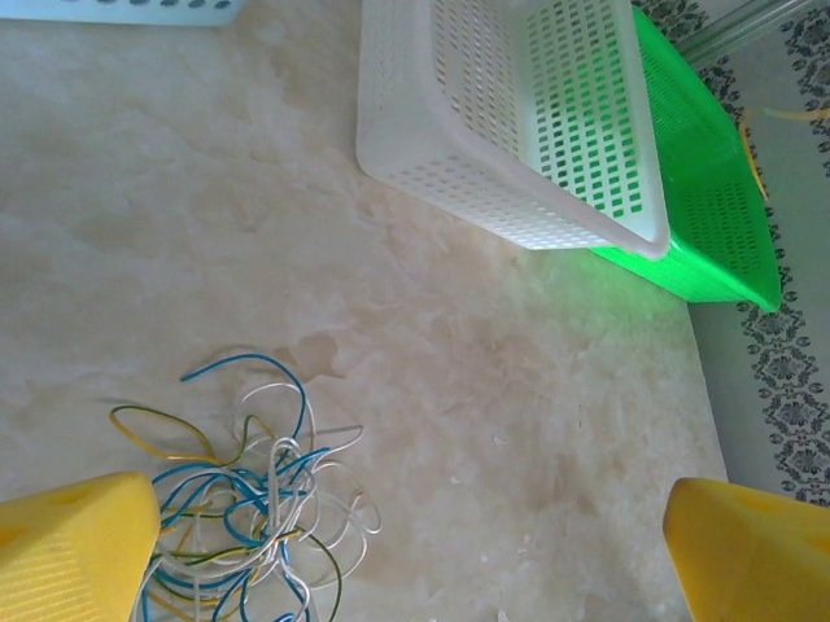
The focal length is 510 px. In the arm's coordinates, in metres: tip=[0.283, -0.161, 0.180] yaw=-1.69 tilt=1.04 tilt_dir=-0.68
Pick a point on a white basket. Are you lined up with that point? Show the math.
White basket: pixel (506, 106)
Where the gripper would land if it went straight down: (136, 500)
Error right in the picture: about 0.247 m
Error up in the picture: about 0.345 m
Picture right, in the arm's axes = (cos(yaw), sin(yaw)) = (cos(-1.69), sin(-1.69)) = (-0.119, -0.993)
Picture up, in the arm's axes = (-sin(yaw), cos(yaw)) = (0.993, -0.119)
Move = error right * picture right + error up * picture up = 0.247 * (-0.119, -0.993) + 0.345 * (0.993, -0.119) = (0.313, -0.286) m
Target = tip + move = (0.283, -0.161) + (0.313, -0.286) = (0.596, -0.447) m
Length of the move = sqrt(0.313^2 + (-0.286)^2) = 0.424 m
Lined up (within 0.02 m)? 0.424 >= 0.02, so no
